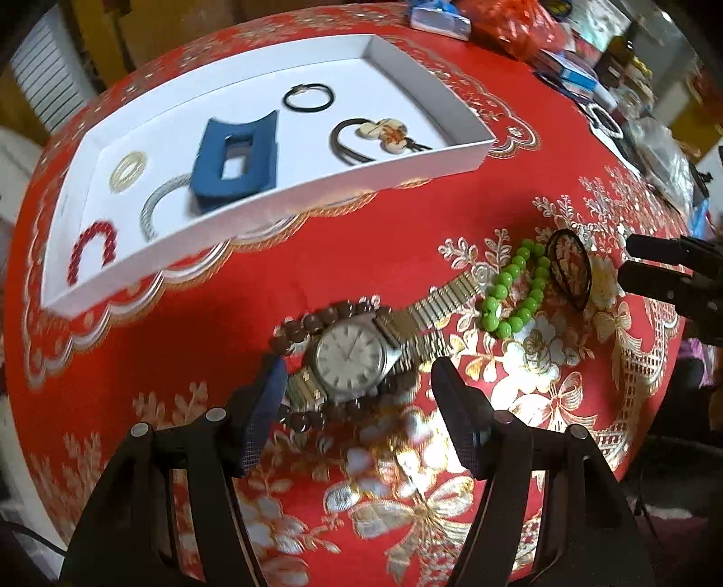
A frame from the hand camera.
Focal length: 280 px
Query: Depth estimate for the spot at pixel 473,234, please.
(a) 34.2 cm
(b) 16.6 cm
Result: b
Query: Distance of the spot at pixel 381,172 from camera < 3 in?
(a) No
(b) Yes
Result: a
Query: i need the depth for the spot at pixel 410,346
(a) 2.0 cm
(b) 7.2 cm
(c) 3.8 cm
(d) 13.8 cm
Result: d
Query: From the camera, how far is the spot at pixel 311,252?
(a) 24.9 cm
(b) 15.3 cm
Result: b
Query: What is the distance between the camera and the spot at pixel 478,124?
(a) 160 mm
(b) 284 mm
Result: a
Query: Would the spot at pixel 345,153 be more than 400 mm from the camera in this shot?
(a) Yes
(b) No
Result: b
